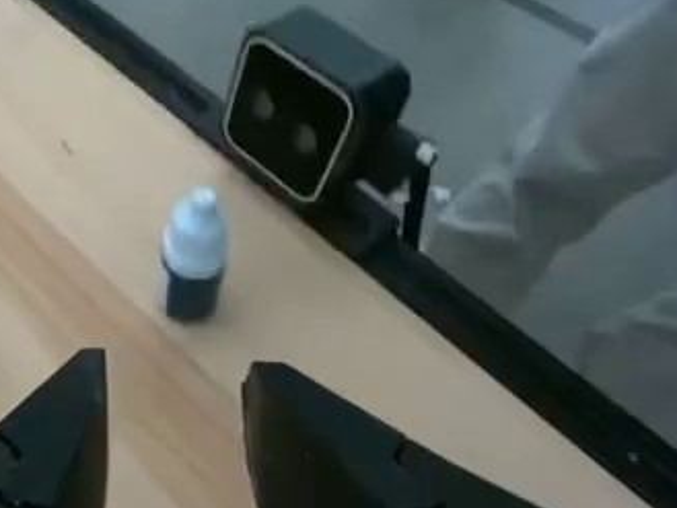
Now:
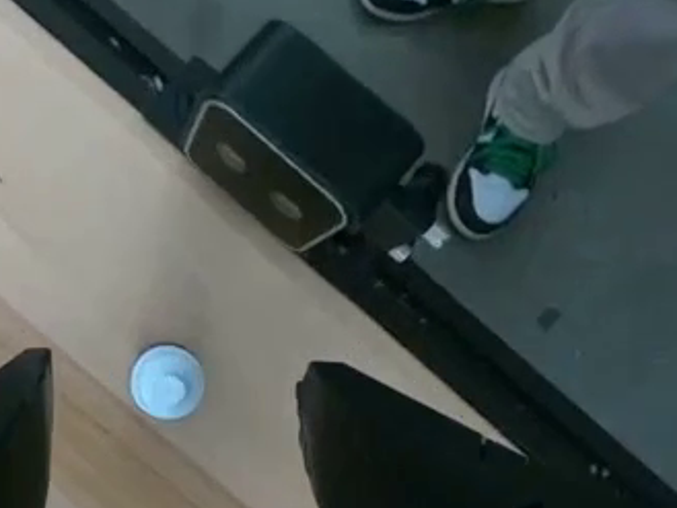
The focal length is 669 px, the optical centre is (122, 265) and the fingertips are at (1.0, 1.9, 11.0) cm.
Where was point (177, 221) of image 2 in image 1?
[215, 200]
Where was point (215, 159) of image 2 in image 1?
[249, 118]
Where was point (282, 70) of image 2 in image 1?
[305, 24]
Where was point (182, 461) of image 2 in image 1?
[204, 380]
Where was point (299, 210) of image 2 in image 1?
[313, 135]
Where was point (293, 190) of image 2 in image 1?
[308, 109]
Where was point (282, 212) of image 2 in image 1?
[300, 149]
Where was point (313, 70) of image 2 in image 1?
[327, 26]
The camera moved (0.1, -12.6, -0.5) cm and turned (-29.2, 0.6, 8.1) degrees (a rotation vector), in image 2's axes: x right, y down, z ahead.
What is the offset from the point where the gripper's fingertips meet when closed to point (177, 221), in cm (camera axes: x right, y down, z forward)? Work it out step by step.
Same point in image 1: (215, 200)
Lens distortion: small
Without the rotation = (215, 200) rotated by (29.2, -0.6, -8.1) degrees = (187, -214)
Disparity in y = -214 - 221 = -435 px
Pixels from centre = -214 - 265 = -479 px
Depth = (focal length * move down - pixels from centre * move ahead) / disparity = (669 * (-12.6) - (-479) * (-0.5)) / (-435) = (-8429.4 - 239.5) / (-435) = -8668.9 / (-435) = 19.9 cm
Right of the camera = (x - centre x) * depth / focal length = (177 - 122) * 19.9 / 669 = 1.6 cm
Down from the camera = (y - centre y) * depth / focal length = (221 - 265) * 19.9 / 669 = -1.3 cm
From the fingertips = (right, down, depth) - fingertips = (1.6, -1.3, 19.9) - (1.0, 1.9, 11.0) = (0.6, -3.2, 8.9) cm
Would the fingertips close on that exact spot? no
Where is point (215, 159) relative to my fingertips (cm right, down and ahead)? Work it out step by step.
Same point in image 1: (249, 118)
Lens distortion: small
Without the rotation = (249, 118) rotated by (29.2, -0.6, -8.1) degrees = (222, -351)
Disparity in y = -351 - 159 = -510 px
Pixels from centre = -351 - 265 = -616 px
Depth = (focal length * move down - pixels from centre * move ahead) / disparity = (669 * (-12.6) - (-616) * (-0.5)) / (-510) = (-8429.4 - 308) / (-510) = -8737.4 / (-510) = 17.1 cm
Right of the camera = (x - centre x) * depth / focal length = (215 - 122) * 17.1 / 669 = 2.4 cm
Down from the camera = (y - centre y) * depth / focal length = (159 - 265) * 17.1 / 669 = -2.7 cm
From the fingertips = (right, down, depth) - fingertips = (2.4, -2.7, 17.1) - (1.0, 1.9, 11.0) = (1.4, -4.6, 6.1) cm
Would the fingertips close on that exact spot? no
